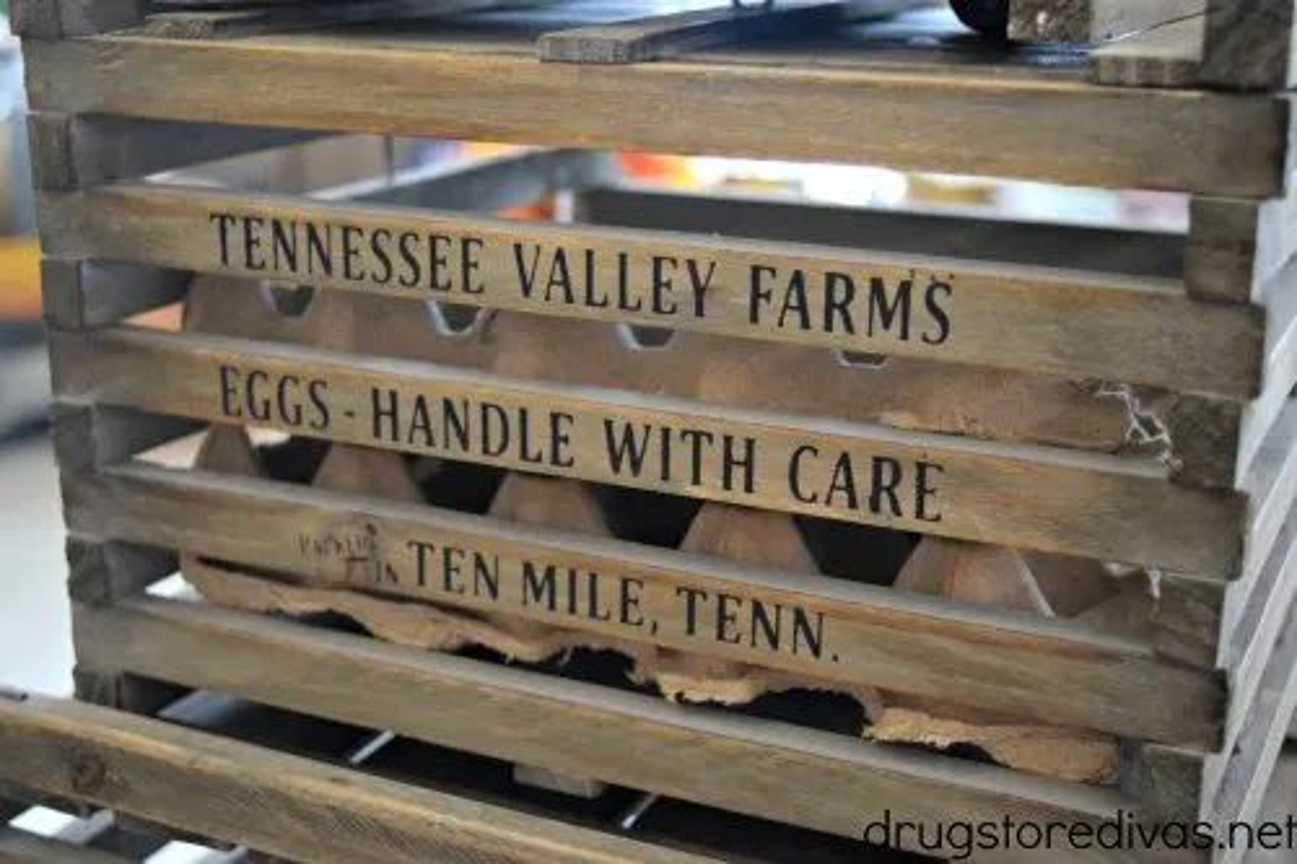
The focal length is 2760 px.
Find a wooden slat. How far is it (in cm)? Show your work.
Pixel: (691, 99)
Endpoints: (27, 58), (1282, 141)
Size in the image = √((1282 − 27)² + (141 − 58)²) = 1258 px
Physical size ≈ 32.0 cm
Depth = focal length × physical size / size in the image = 2760 × 32.0 / 1258 = 70.2 cm
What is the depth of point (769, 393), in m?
0.75
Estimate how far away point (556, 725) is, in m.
0.77
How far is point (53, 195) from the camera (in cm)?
80.6
